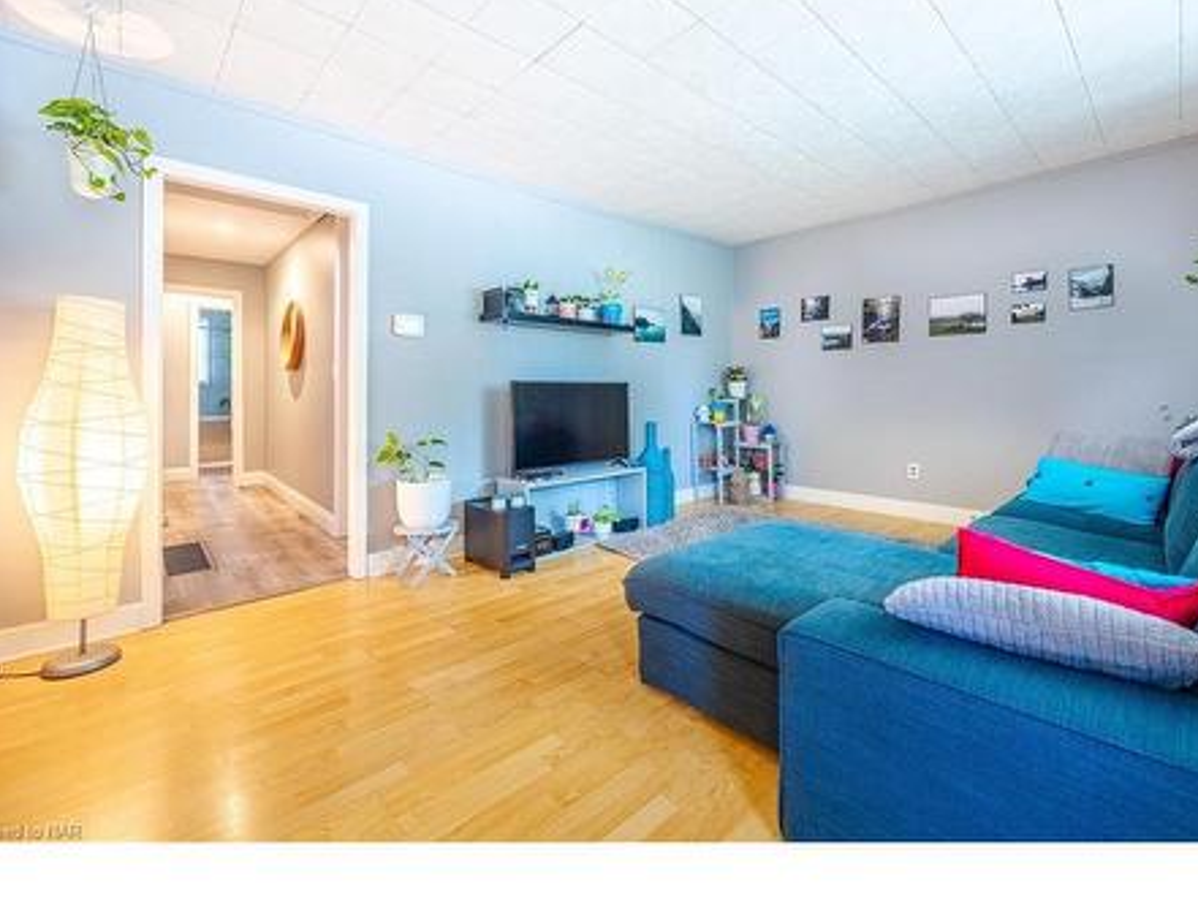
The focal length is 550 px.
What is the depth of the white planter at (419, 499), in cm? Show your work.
Opposite edges: (395, 503), (451, 503)
Real size ≈ 30.4 cm
Size in pixels = 451 - 395 = 56 px
Depth = focal length * real size / size in pixels = 550 * 30.4 / 56 = 298.6 cm
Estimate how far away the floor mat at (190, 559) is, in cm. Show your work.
Opposite edges: (163, 563), (209, 555)
Real size ≈ 28.6 cm
Size in pixels = sqrt((209 - 163)^2 + (563 - 555)^2) = 47 px
Depth = focal length * real size / size in pixels = 550 * 28.6 / 47 = 334.7 cm
